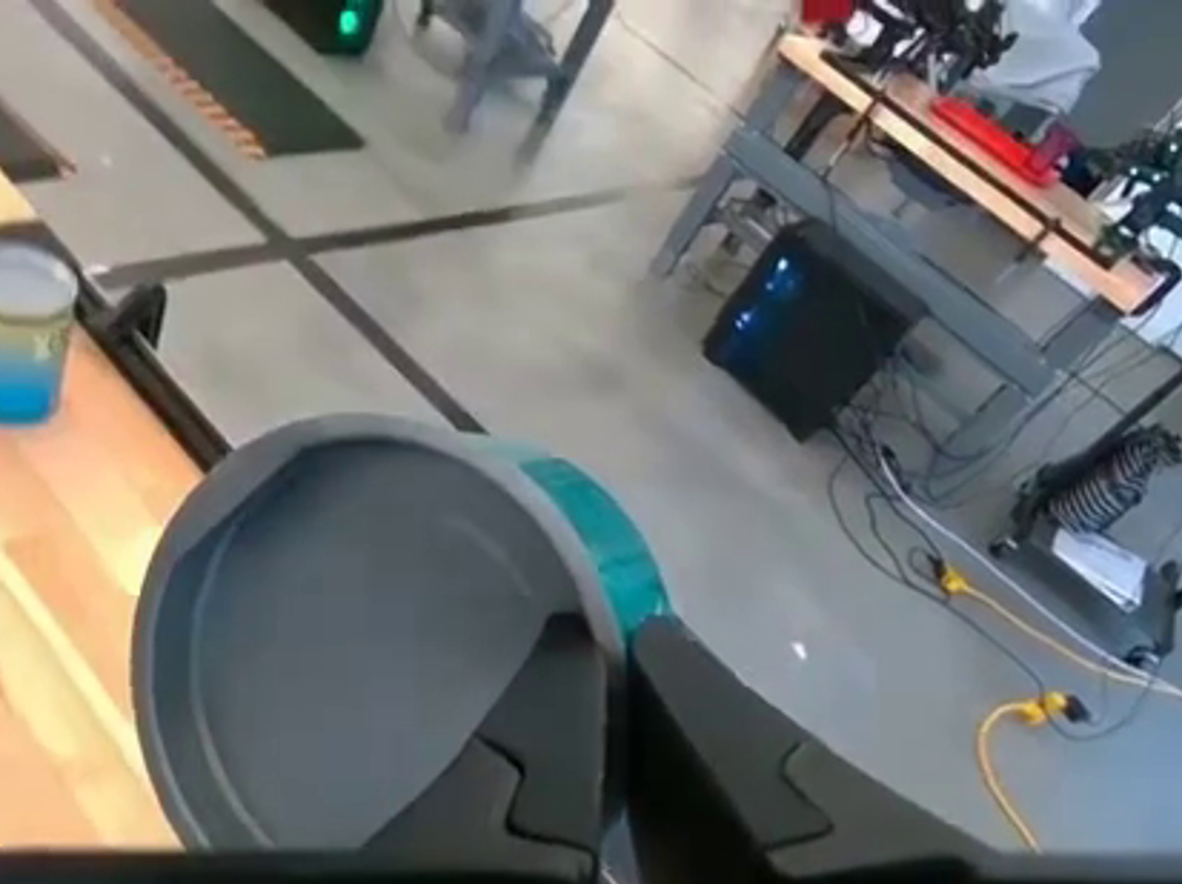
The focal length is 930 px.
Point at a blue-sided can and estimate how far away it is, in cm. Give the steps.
Location: (15, 330)
Opposite edges: (8, 425), (20, 243)
Apparent size = √((20 - 8)² + (425 - 243)²) = 182 px
Physical size ≈ 11.9 cm
Distance = focal length · physical size / apparent size = 930 · 11.9 / 182 = 60.8 cm
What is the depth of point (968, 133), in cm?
278.2
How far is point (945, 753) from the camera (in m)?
2.162
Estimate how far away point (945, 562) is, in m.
2.726
